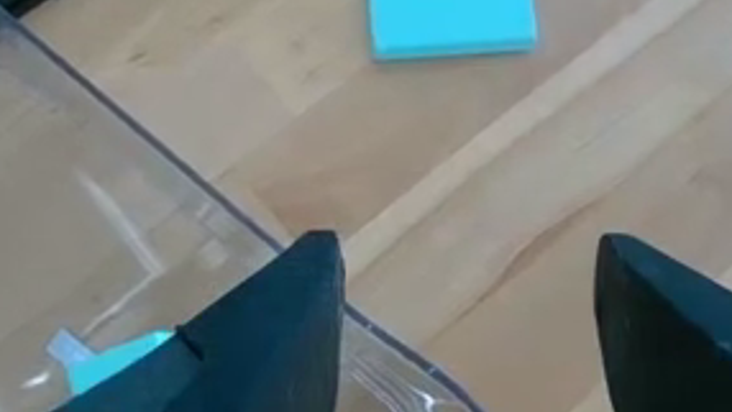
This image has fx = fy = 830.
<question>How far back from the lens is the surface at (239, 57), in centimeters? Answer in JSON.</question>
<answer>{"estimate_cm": 31.8}</answer>
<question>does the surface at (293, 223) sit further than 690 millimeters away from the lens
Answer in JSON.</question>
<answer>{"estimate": false}</answer>
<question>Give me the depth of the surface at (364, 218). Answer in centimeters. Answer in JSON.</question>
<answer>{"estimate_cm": 30.3}</answer>
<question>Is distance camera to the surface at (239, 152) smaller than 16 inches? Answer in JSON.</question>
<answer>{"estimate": true}</answer>
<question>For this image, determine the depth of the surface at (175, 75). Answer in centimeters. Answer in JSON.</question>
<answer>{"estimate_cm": 31.7}</answer>
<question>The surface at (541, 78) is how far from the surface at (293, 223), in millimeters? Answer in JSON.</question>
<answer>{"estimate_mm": 109}</answer>
